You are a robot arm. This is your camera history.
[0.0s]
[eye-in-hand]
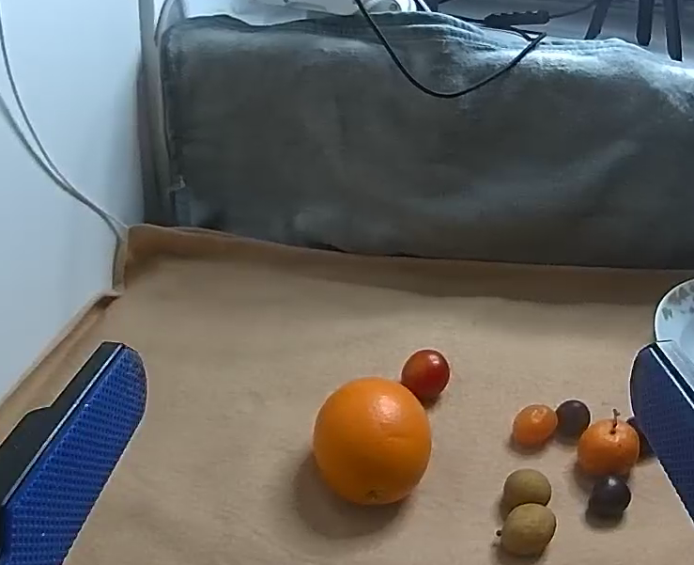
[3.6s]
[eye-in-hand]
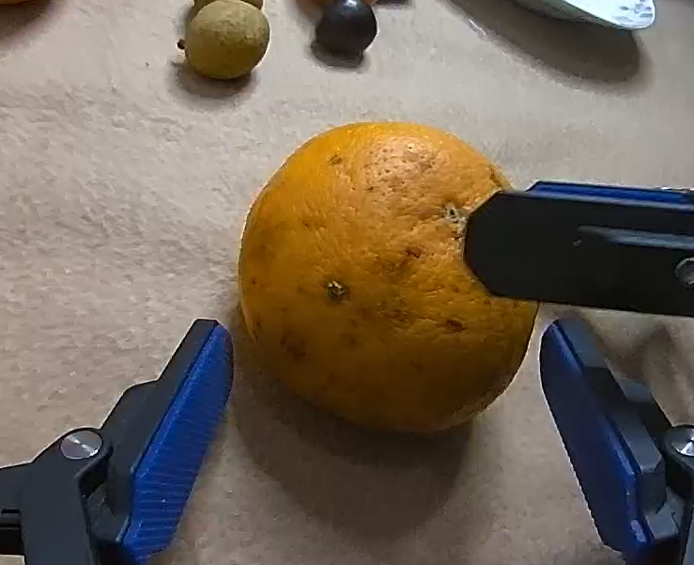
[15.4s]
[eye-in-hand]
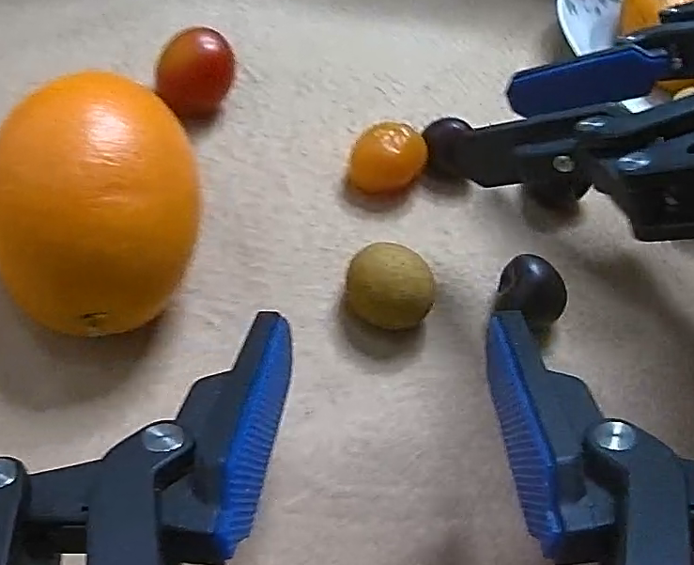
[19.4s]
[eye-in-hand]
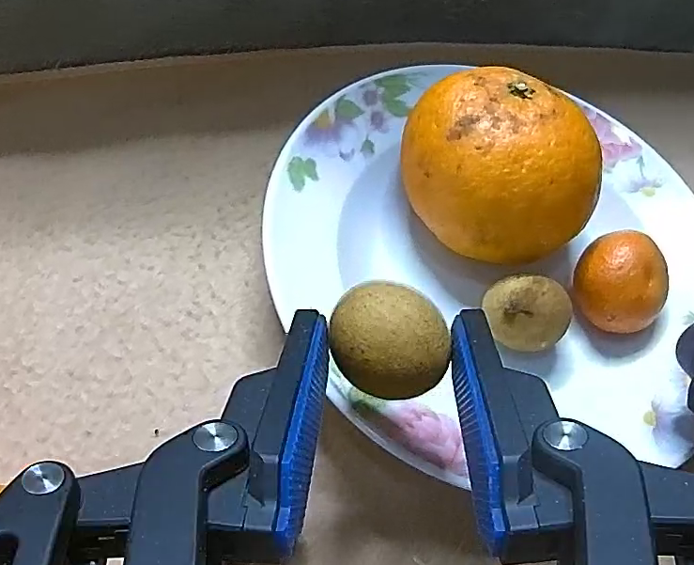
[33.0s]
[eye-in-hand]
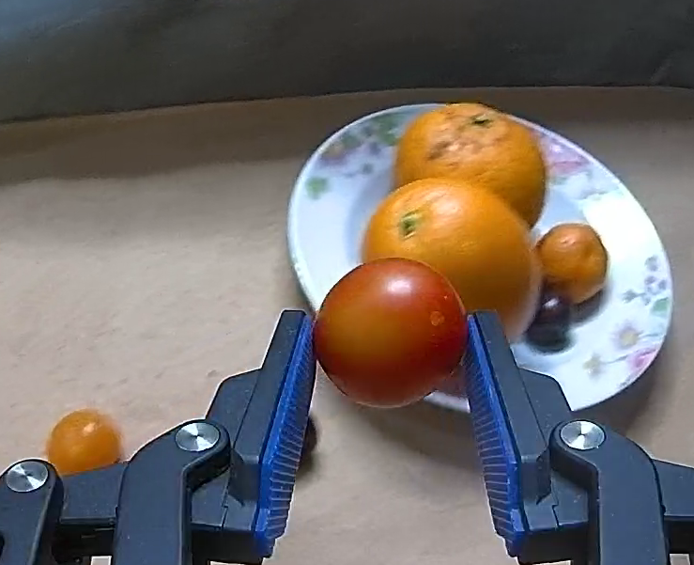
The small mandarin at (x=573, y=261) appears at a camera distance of 24.2cm.
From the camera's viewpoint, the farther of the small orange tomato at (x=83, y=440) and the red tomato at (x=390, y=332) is the small orange tomato.
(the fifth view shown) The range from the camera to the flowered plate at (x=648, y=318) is 23.4cm.
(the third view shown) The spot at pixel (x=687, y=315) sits 19.6cm from the camera.
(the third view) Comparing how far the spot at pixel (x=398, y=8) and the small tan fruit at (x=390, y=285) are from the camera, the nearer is the small tan fruit at (x=390, y=285).
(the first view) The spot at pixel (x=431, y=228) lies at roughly 45.0cm from the camera.
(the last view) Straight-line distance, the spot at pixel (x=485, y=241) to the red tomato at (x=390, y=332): 8.0cm.
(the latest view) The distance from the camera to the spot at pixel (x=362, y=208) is 26.6cm.
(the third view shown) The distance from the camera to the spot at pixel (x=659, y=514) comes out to 6.2cm.
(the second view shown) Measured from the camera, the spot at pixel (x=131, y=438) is 8.3cm away.
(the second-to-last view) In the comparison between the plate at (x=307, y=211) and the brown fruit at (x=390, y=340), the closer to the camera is the brown fruit.
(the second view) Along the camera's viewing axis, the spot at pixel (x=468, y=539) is 13.7cm out.
